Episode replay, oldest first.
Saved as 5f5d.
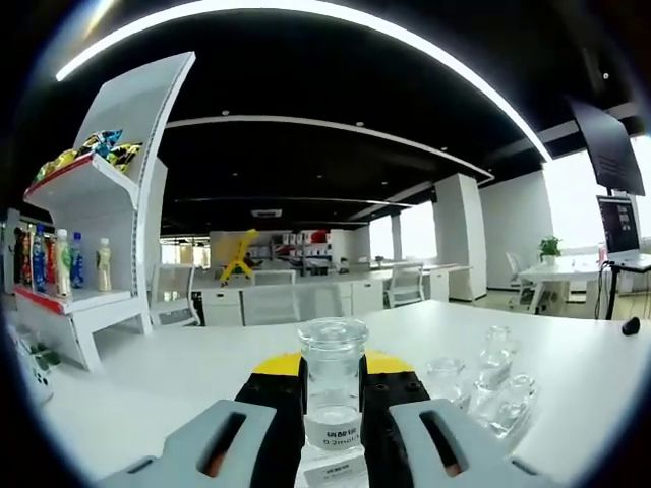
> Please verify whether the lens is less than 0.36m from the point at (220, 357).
no
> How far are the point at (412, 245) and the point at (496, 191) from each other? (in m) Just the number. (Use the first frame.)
2.64
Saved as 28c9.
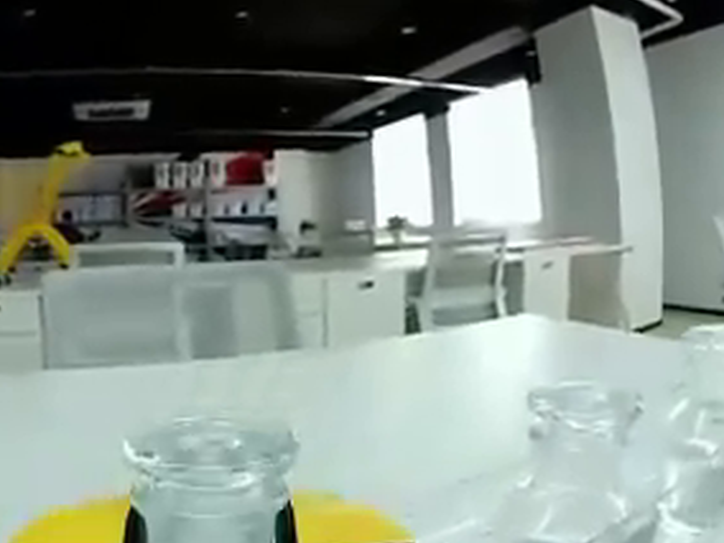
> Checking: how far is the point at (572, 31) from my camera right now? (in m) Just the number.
4.01
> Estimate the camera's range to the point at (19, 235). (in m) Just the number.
1.92
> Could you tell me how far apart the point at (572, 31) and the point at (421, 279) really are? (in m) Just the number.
2.90
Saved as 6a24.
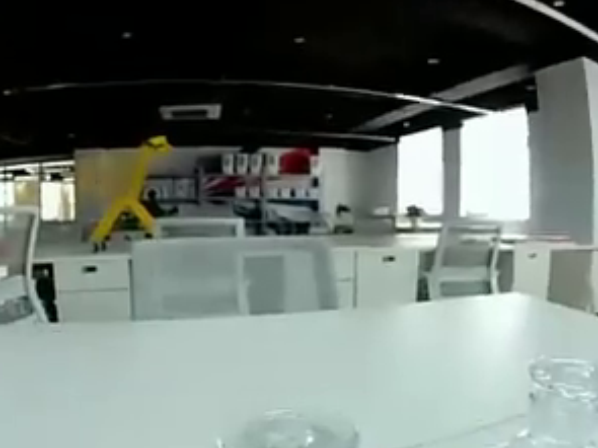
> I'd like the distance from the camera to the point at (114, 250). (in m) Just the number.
2.19
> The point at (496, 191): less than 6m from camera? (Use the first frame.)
yes
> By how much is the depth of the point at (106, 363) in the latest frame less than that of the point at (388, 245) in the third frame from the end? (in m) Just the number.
4.69
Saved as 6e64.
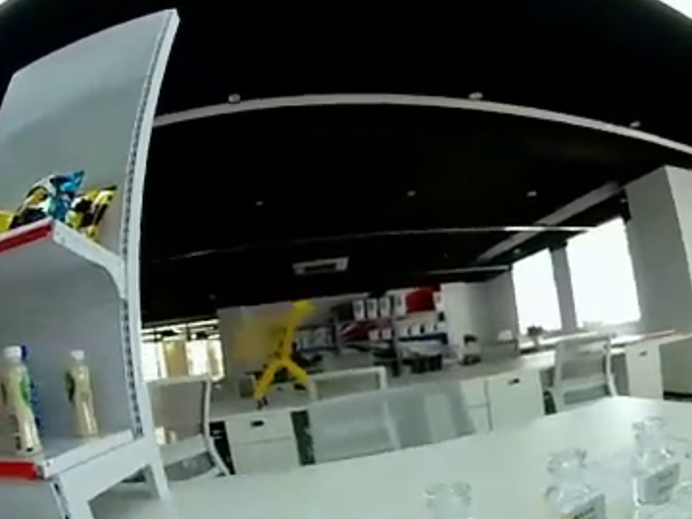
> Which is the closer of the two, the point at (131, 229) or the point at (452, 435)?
point at (131, 229)
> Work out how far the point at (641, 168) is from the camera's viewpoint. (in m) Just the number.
3.64
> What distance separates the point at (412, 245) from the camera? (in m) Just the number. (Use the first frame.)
5.18
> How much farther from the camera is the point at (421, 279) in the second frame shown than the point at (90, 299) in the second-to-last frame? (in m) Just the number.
0.66
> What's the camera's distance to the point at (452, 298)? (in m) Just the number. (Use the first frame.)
3.77
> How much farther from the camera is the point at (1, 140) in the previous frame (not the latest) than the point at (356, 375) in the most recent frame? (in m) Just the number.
2.40
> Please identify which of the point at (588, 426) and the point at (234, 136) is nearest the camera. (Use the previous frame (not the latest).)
point at (588, 426)
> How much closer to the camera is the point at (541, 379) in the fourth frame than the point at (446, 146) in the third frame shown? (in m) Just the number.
2.75
